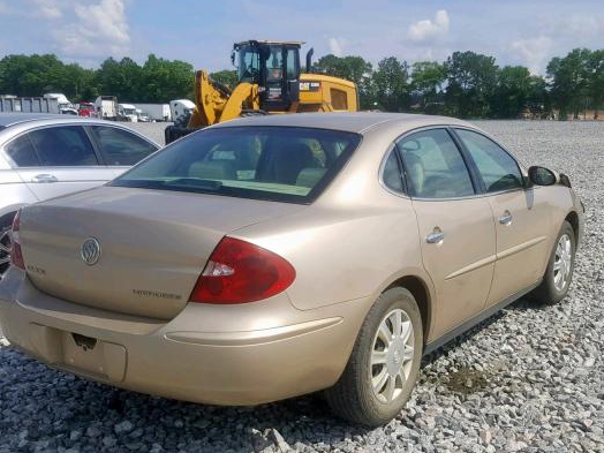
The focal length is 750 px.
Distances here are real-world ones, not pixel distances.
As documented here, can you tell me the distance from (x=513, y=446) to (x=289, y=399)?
3.88ft

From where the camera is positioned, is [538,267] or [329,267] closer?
[329,267]

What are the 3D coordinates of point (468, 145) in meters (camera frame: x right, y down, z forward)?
(1.07, -0.52, 4.84)

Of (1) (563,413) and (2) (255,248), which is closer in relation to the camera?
(2) (255,248)

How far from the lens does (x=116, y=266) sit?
323 cm

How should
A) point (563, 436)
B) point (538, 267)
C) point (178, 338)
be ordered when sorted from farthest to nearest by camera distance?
point (538, 267)
point (563, 436)
point (178, 338)

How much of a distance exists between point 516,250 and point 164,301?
2.68 m

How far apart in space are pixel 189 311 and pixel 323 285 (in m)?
0.59

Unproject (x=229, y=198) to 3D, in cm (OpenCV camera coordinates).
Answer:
(-35, -13, 359)

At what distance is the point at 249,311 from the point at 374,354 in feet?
2.78

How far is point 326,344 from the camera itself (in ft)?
10.7

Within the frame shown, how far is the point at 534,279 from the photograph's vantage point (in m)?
5.41

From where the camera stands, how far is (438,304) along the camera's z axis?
4036 millimetres

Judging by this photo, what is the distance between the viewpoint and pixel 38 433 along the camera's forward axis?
11.9ft

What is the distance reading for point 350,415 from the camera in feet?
11.8

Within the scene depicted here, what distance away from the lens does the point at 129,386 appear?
3.22 metres

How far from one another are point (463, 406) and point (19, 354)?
2.77m

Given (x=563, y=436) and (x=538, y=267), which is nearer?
(x=563, y=436)

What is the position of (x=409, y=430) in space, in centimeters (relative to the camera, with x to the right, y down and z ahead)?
(55, 103, 376)

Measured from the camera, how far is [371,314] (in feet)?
11.5

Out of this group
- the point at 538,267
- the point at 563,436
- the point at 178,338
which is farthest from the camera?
the point at 538,267

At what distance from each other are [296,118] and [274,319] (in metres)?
1.70

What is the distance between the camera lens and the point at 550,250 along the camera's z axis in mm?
5606
